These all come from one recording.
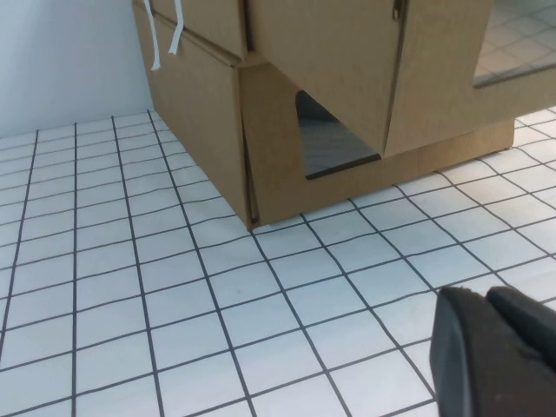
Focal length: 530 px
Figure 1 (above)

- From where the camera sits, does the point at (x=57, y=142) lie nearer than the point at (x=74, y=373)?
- No
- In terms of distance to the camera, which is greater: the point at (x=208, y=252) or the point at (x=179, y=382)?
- The point at (x=208, y=252)
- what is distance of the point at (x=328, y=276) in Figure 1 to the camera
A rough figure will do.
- Roughly 0.39 m
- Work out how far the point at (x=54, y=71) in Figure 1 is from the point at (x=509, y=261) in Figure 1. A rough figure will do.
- Roughly 0.57 m
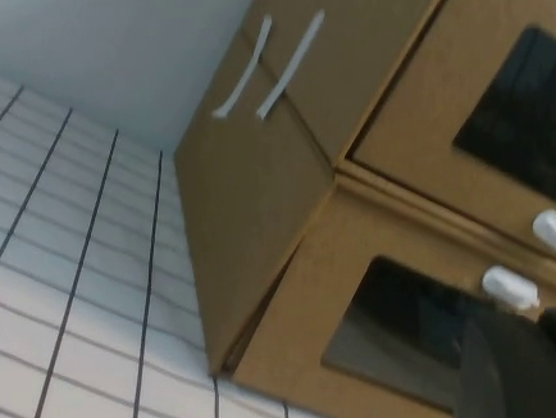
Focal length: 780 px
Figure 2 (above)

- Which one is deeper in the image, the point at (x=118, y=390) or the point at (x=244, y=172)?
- The point at (x=244, y=172)
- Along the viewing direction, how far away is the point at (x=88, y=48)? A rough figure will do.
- Roughly 0.72 m
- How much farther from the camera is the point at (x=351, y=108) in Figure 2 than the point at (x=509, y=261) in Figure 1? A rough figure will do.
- 0.06 m
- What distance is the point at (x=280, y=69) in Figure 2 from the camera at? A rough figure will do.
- Roughly 0.57 m
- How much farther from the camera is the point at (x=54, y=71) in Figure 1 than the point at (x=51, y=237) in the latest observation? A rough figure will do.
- 0.15 m
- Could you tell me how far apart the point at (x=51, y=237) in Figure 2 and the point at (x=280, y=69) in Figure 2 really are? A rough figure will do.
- Roughly 0.20 m
